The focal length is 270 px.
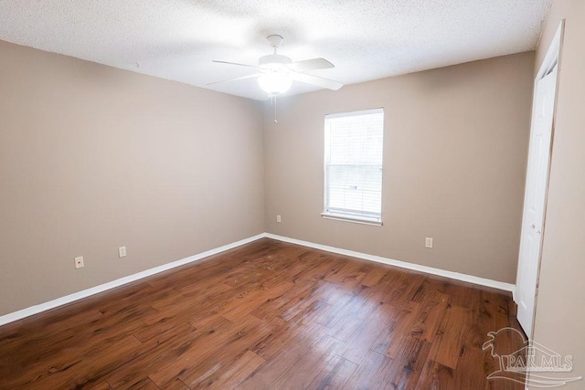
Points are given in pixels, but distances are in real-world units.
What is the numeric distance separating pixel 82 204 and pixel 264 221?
2.82 metres

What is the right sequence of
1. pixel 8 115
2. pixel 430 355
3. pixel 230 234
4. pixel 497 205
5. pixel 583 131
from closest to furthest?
pixel 583 131
pixel 430 355
pixel 8 115
pixel 497 205
pixel 230 234

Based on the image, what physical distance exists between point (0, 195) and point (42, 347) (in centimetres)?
135

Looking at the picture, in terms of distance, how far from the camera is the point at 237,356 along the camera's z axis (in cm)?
200

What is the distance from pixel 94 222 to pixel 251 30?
8.39 feet

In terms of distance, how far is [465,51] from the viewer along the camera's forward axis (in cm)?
266

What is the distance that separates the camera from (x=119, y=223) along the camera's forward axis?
316 centimetres

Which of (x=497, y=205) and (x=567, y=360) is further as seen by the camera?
(x=497, y=205)

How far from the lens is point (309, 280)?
3262 millimetres

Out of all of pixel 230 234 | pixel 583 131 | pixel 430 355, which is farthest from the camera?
pixel 230 234

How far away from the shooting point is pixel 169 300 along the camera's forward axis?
2.84 m

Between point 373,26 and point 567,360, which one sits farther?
point 373,26

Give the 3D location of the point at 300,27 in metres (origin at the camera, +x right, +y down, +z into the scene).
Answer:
(0.06, -1.32, 2.15)

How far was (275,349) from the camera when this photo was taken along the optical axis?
6.81 ft

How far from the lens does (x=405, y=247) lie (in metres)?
3.58

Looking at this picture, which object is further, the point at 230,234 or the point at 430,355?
the point at 230,234

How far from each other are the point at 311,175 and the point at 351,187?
2.25 feet

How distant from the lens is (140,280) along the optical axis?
3.30 metres

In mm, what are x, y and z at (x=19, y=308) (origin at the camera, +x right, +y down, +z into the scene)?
(-2517, 1046, 2514)

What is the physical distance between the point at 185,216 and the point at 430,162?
10.8 ft

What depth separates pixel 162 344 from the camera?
2.14 m

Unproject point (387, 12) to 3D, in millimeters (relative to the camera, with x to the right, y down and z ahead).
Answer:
(671, -1296, 1932)

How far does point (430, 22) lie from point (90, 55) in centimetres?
310
